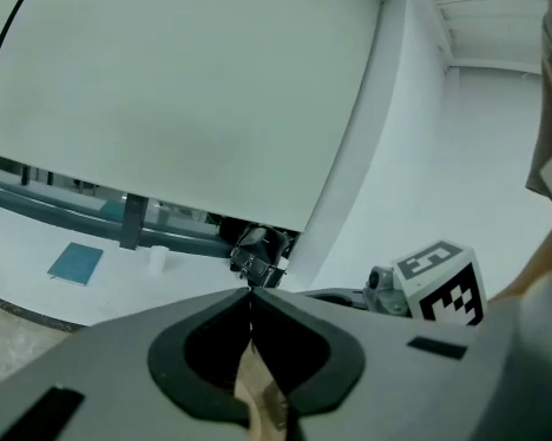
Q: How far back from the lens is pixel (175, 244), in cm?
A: 81.8 cm
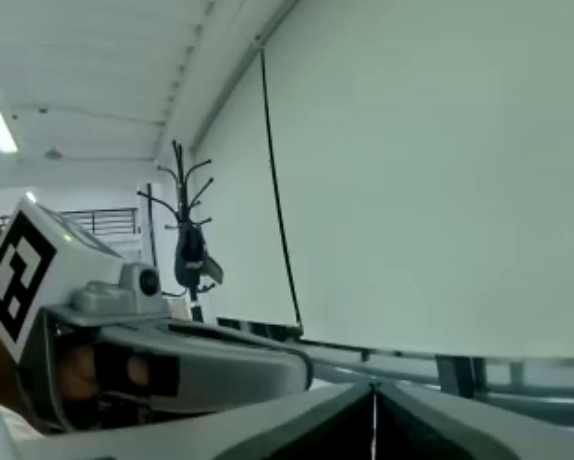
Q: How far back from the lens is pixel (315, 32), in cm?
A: 126.9 cm
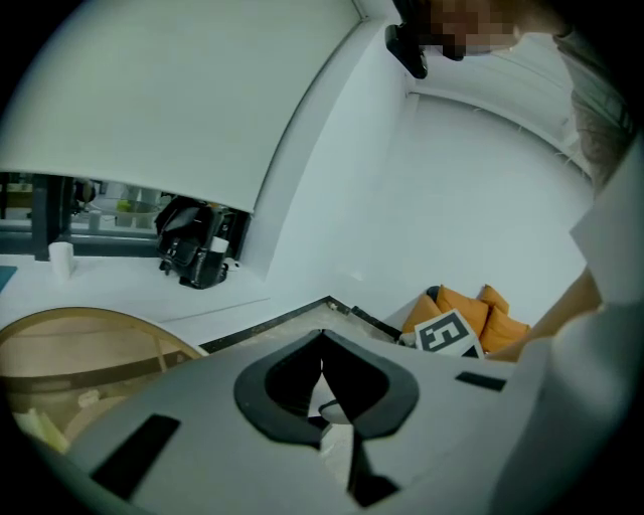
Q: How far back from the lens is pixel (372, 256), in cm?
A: 145.0 cm
